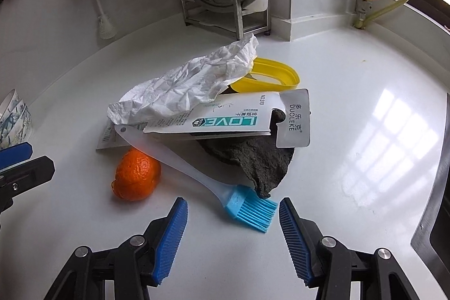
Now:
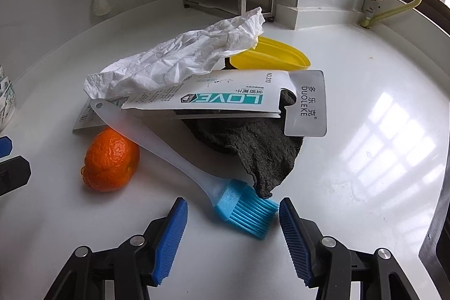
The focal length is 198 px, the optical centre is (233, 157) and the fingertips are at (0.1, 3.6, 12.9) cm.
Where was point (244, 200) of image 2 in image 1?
[248, 201]
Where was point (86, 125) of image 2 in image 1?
[109, 145]
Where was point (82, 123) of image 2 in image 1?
[105, 143]
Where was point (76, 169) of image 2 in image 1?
[106, 183]
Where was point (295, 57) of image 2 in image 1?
[288, 73]
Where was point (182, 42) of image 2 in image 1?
[188, 70]
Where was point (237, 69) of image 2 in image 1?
[237, 92]
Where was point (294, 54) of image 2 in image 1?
[286, 71]
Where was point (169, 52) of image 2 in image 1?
[178, 80]
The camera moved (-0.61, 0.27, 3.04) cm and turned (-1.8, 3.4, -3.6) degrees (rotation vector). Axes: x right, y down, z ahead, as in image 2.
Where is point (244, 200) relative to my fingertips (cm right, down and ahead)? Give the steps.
Same point in image 1: (248, 201)
Lens distortion: small
Without the rotation = (248, 201) rotated by (1.8, -3.4, 3.6) degrees = (234, 195)
Parallax in x = 234 − 244 = -10 px
Pixels from centre = 234 − 233 = 1 px
Depth = (focal length × move right − pixels from centre × move ahead) ÷ parallax = (198 × (-0.61) − 1 × 3.04) ÷ (-10) = (-120.78 − 3.04) ÷ (-10) = -123.82 ÷ (-10) = 12.4 cm
Right of the camera = (x − centre x) × depth ÷ focal length = (244 − 233) × 12.4 ÷ 198 = 0.7 cm
Down from the camera = (y − centre y) × depth ÷ focal length = (200 − 157) × 12.4 ÷ 198 = 2.7 cm
Offset = (right, down, depth) − fingertips = (0.7, 2.7, 12.4) − (0.1, 3.6, 12.9) = (0.6, -0.9, -0.5) cm
Between the fingers? maybe
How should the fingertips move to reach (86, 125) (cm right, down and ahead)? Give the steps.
Same point in image 1: (109, 145)
Lens distortion: too large to triangulate
Depth by eye ≈ 15.1 cm
Right of the camera ≈ -14.2 cm
Down from the camera ≈ -3.1 cm
Offset = (right, down, depth) − fingertips = (-14.2, -3.1, 15.1) − (0.1, 3.6, 12.9) = (-14.3, -6.7, 2.2) cm
Between the fingers? no
